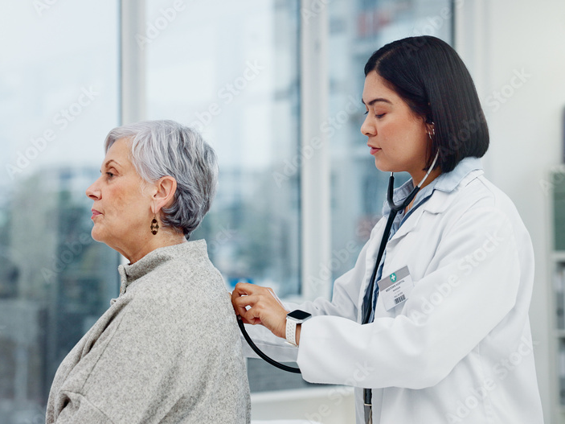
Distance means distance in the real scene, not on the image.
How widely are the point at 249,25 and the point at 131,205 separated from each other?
1.97m

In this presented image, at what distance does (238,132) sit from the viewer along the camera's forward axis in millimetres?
3056

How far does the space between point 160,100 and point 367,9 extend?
4.02ft

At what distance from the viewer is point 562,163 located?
355cm

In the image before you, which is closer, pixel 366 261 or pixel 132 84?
pixel 366 261

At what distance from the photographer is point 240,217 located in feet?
10.1

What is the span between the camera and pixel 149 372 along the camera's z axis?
112 cm

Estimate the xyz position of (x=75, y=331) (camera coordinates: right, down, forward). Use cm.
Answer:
(-83, 48, 262)

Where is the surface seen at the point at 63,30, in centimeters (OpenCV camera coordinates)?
(-87, -72, 260)

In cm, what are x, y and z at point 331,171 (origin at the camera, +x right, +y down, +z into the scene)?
(24, -20, 327)

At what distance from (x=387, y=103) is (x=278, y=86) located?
1.83m

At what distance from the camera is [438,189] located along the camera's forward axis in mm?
1397

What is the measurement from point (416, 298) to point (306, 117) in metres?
2.04

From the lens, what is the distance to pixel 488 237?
1254 mm

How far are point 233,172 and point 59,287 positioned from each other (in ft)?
3.07

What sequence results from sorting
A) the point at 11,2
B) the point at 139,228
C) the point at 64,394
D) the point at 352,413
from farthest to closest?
the point at 352,413 → the point at 11,2 → the point at 139,228 → the point at 64,394

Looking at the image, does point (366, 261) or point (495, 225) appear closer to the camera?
point (495, 225)

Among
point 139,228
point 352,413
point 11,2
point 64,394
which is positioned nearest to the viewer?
point 64,394

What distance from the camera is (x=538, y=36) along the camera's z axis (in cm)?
349

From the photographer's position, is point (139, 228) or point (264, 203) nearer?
point (139, 228)

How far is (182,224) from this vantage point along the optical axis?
1384 millimetres

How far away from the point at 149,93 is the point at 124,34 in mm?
259

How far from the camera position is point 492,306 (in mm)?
1237
